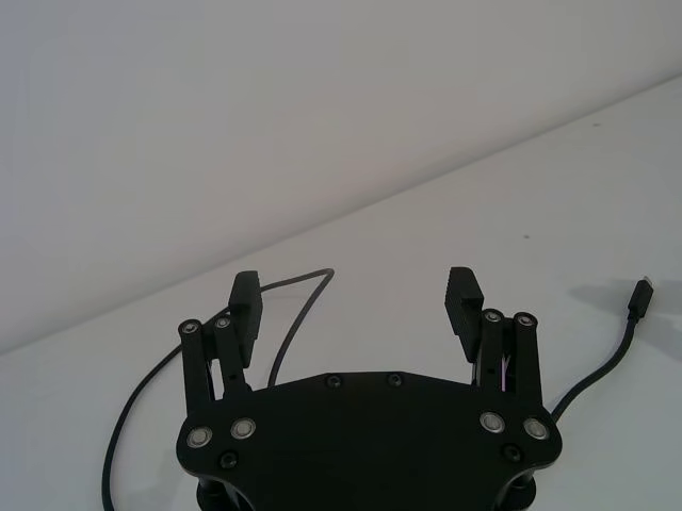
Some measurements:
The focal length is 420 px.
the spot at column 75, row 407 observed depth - 39.7 cm
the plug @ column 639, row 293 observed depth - 34.2 cm
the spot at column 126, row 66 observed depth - 39.0 cm
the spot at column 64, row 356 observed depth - 44.1 cm
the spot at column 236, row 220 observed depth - 49.2 cm
